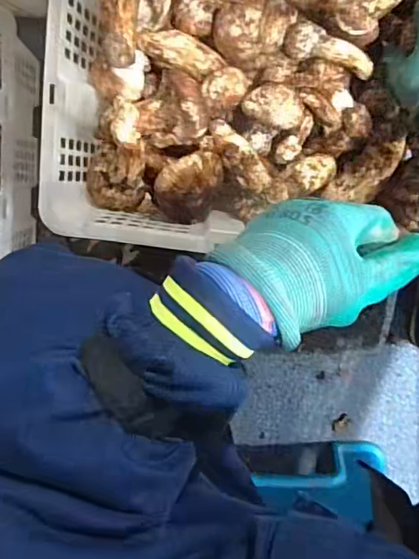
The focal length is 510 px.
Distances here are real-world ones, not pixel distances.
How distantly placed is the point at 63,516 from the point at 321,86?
390mm

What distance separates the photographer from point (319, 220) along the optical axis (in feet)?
0.930

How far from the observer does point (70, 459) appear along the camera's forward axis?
0.257 metres

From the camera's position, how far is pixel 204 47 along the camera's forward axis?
453 mm

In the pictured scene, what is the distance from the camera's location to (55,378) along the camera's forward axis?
0.837 ft

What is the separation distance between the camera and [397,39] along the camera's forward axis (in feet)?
1.523

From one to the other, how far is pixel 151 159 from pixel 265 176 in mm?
110

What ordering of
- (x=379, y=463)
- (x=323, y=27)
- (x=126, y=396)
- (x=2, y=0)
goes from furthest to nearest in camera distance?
(x=379, y=463) > (x=2, y=0) > (x=323, y=27) > (x=126, y=396)

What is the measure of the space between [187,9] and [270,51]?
0.087 m

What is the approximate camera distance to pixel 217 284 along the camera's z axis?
0.892 ft

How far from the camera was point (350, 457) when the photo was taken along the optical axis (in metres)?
0.778

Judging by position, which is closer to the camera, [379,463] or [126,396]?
[126,396]

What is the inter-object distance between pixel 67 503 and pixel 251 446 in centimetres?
57.3

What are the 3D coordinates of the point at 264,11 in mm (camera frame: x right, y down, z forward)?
(53, -256, 459)

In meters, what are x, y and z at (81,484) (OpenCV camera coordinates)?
(-0.061, 0.096, 0.260)

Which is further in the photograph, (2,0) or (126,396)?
(2,0)

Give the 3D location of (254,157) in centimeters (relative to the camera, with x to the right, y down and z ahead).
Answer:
(4.2, -11.5, 45.8)

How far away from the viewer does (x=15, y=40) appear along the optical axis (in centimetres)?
56.7

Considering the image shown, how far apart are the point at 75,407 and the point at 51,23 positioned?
31.1cm

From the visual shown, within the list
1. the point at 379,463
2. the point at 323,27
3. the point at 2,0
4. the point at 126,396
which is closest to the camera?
the point at 126,396

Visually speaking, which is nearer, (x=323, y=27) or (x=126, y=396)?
(x=126, y=396)

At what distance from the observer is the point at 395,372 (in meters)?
0.782

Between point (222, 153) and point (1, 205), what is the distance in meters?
0.291
